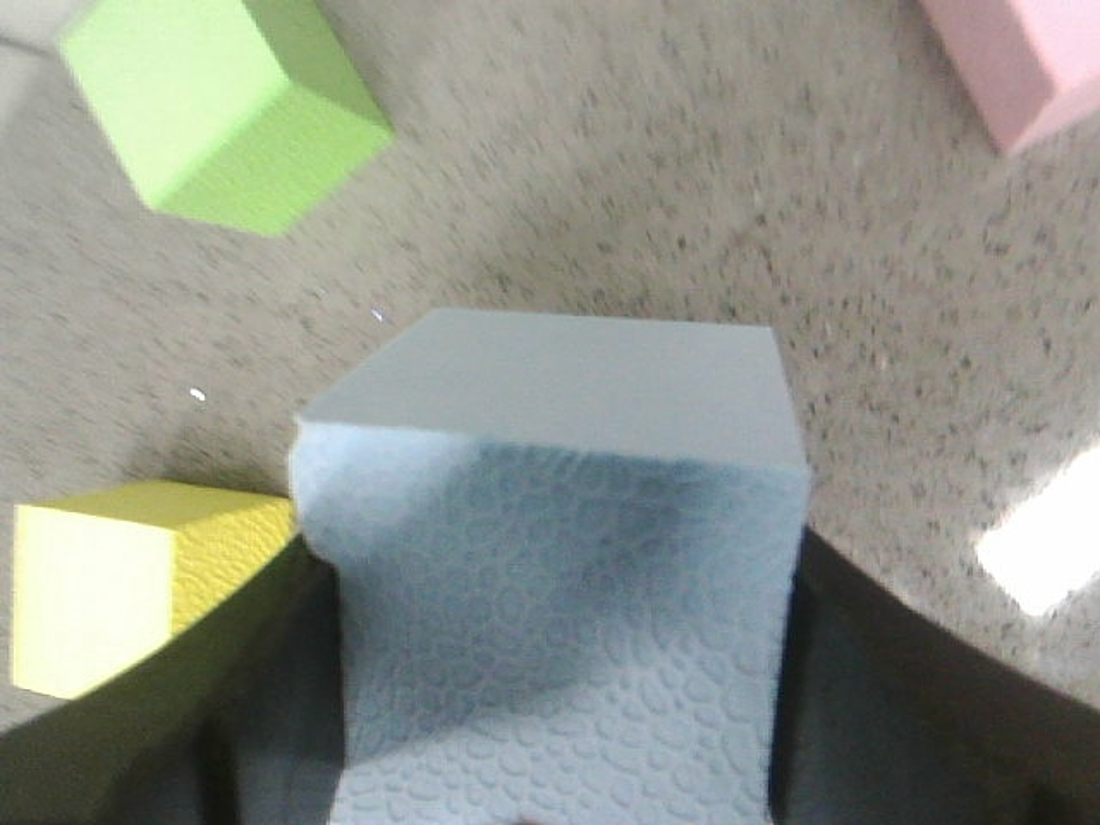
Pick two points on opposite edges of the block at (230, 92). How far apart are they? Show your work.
Actual span ~ 8.3 cm
Edges: (121, 159), (331, 31)
Span in pixels = sqrt((331 - 121)**2 + (159 - 31)**2) = 246 px
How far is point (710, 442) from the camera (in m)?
0.092
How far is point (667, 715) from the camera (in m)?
0.097
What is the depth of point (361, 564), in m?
0.097
